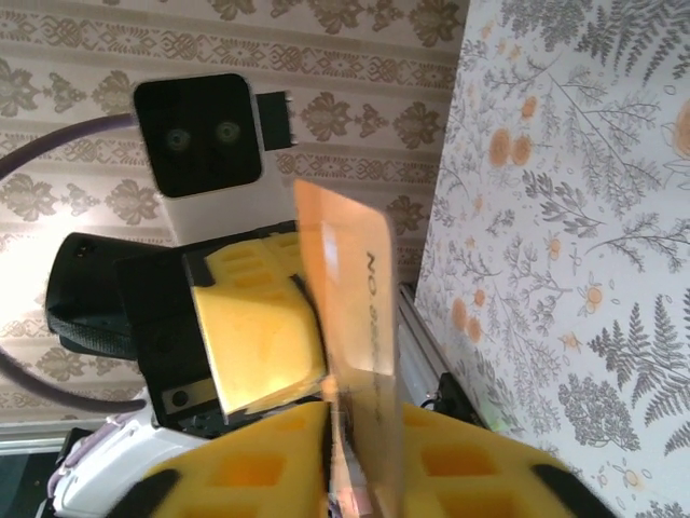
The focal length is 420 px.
The camera is separated from pixel (570, 186) by 33.5 cm.
The camera is separated from pixel (583, 400) by 31.6 cm.
The camera is separated from pixel (480, 81) by 48.1 cm.
The camera is separated from pixel (166, 177) by 15.5 cm.
The camera is separated from pixel (601, 399) by 30.0 cm.
